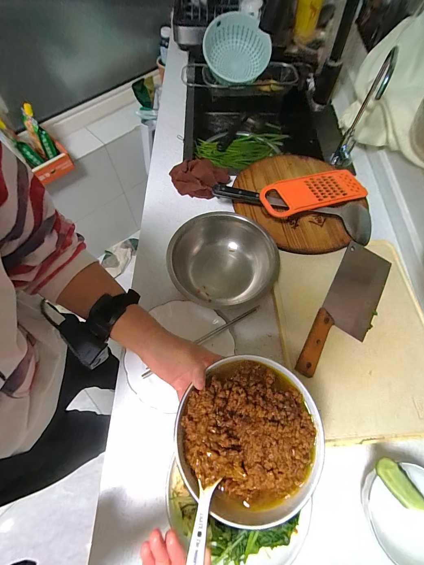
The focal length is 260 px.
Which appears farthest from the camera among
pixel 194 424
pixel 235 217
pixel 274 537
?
pixel 235 217

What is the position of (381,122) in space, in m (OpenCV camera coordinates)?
(0.434, -0.408, 0.667)

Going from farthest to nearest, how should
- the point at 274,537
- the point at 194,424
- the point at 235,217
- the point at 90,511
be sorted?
the point at 90,511, the point at 235,217, the point at 274,537, the point at 194,424

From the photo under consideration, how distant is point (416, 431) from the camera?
16.36 inches

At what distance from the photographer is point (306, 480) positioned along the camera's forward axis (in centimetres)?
28.6

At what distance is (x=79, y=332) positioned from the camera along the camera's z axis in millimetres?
343

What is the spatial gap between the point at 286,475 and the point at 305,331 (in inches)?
10.11

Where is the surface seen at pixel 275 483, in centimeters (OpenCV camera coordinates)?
(6.7, 21.3, 27.6)

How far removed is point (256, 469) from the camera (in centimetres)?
26.8

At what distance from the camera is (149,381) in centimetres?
44.9

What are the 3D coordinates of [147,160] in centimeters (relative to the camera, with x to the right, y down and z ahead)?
(-26.2, -49.3, 105.2)

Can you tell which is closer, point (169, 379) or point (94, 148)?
point (169, 379)

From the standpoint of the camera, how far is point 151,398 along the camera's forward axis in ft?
1.428

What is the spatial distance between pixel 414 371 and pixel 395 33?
88.5cm

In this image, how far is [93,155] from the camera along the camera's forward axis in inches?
45.10

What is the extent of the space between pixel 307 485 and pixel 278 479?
36 mm

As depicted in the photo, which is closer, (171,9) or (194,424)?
(194,424)

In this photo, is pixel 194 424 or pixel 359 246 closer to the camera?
pixel 194 424

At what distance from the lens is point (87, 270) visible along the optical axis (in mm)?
354

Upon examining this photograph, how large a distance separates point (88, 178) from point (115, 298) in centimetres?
113.0

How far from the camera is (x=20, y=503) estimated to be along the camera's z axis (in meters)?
0.998

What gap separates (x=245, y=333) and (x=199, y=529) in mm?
299

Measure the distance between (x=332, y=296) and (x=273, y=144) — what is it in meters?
0.627
